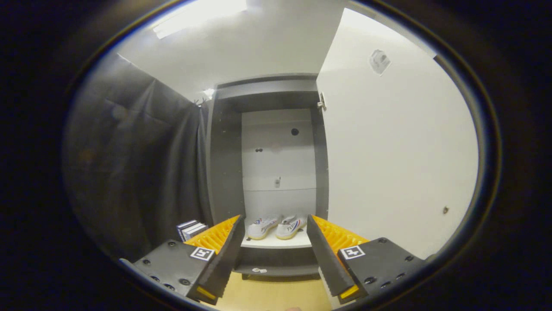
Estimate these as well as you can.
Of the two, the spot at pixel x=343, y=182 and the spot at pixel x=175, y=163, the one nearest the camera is the spot at pixel x=343, y=182.
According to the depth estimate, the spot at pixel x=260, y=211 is 25.3 inches from the camera.
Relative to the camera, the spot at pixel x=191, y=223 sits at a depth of 23.7 inches.
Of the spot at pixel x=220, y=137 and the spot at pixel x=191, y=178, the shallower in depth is the spot at pixel x=220, y=137.
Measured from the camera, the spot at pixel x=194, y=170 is 32.3 inches away.
